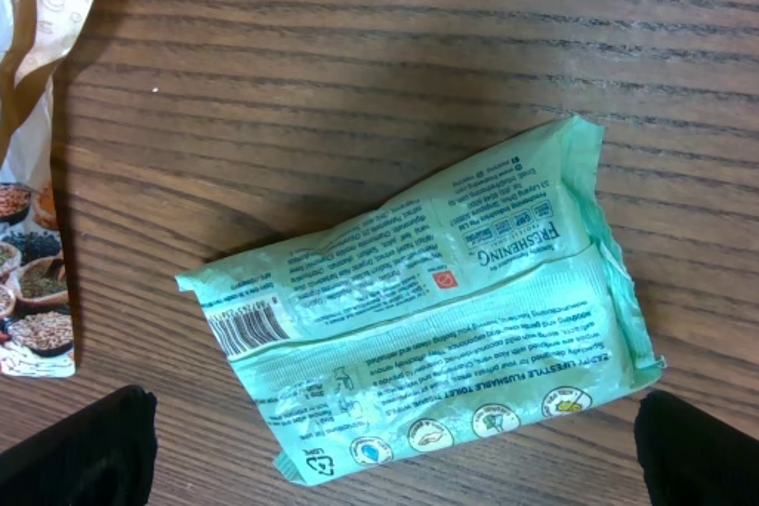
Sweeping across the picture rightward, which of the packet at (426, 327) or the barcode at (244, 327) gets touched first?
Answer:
The barcode.
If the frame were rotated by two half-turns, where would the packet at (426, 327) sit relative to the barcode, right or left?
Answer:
Right.
